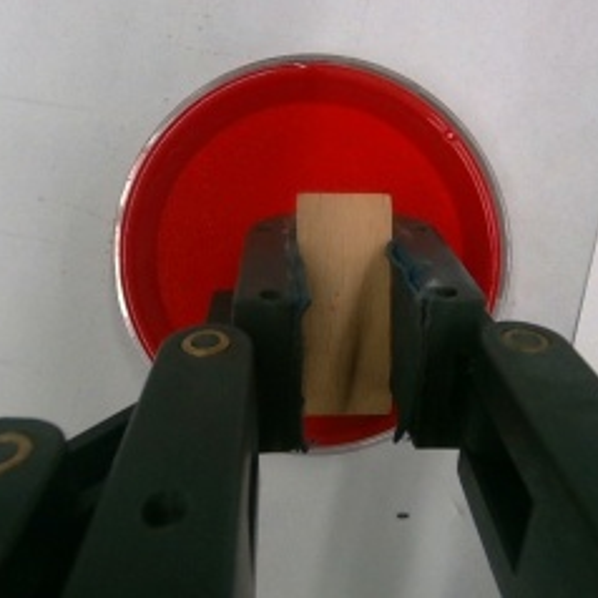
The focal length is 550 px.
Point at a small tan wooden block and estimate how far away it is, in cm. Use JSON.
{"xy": [342, 219], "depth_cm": 9.3}
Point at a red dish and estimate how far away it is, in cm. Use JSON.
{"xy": [307, 124], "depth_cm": 10.7}
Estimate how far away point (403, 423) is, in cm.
8.9
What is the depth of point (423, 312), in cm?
7.8
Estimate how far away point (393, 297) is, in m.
0.092
